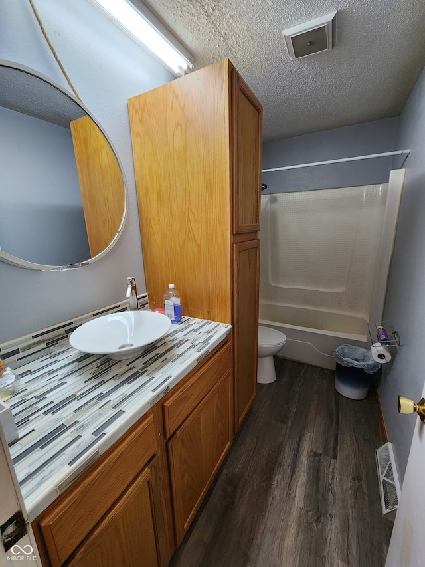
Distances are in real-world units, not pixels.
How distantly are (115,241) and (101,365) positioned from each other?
0.66 metres

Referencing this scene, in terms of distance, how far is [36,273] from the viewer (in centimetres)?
99

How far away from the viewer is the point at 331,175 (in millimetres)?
2396

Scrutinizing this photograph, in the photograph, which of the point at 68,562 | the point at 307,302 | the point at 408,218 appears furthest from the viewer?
the point at 307,302

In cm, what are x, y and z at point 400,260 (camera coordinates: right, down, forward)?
(128, -16, 163)

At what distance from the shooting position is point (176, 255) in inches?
53.9

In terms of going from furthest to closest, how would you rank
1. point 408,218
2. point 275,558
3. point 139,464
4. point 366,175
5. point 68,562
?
point 366,175 → point 408,218 → point 275,558 → point 139,464 → point 68,562

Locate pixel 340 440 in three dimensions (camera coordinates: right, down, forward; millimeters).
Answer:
(847, 1039, 1582)

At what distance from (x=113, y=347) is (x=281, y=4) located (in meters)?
1.68

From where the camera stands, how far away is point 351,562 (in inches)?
40.3

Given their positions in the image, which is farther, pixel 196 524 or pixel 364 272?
pixel 364 272

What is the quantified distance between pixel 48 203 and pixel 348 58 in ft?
5.96

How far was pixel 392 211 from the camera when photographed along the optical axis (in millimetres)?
1836

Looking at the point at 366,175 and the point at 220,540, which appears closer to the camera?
the point at 220,540

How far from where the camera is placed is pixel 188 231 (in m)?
1.29

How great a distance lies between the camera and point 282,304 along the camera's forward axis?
283 centimetres

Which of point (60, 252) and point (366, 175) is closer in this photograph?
point (60, 252)

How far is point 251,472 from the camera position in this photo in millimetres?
1400

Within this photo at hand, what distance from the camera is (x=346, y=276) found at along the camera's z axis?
2461mm

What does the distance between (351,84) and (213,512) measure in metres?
2.73

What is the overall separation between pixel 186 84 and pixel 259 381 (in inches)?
85.7

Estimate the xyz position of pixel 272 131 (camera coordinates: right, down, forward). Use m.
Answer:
(0.60, -1.51, 2.38)

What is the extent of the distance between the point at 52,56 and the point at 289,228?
2.27 m
